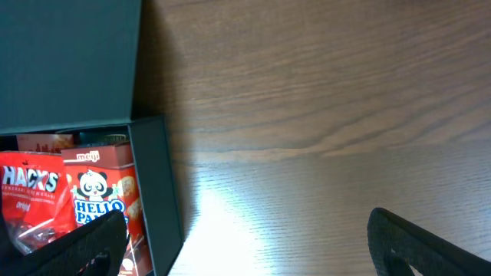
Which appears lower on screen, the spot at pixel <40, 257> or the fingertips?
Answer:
The spot at pixel <40, 257>
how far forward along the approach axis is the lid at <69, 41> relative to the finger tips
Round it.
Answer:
21 centimetres
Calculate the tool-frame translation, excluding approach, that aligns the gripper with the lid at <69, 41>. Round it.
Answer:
Left by 19 centimetres; up by 5 centimetres
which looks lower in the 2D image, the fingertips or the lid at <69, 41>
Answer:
The fingertips
